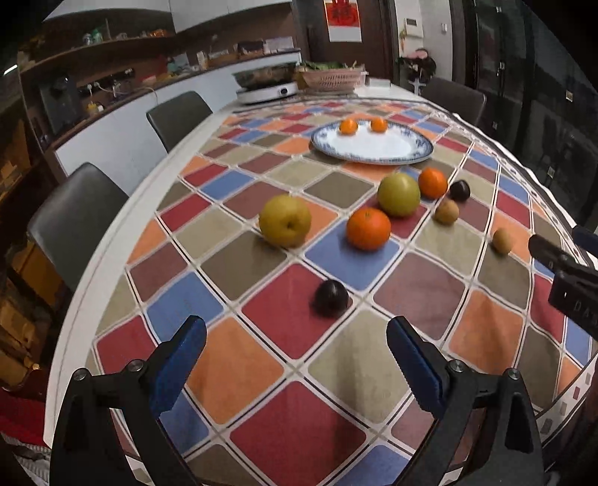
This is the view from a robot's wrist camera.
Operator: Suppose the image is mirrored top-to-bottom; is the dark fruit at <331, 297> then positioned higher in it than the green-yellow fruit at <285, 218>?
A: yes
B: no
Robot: A
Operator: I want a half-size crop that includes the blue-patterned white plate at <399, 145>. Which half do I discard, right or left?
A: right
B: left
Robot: B
